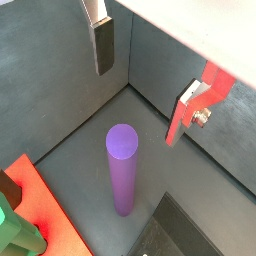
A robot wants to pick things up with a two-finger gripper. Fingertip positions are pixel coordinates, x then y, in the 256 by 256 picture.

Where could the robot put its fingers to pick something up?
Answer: [[99, 161], [145, 160]]

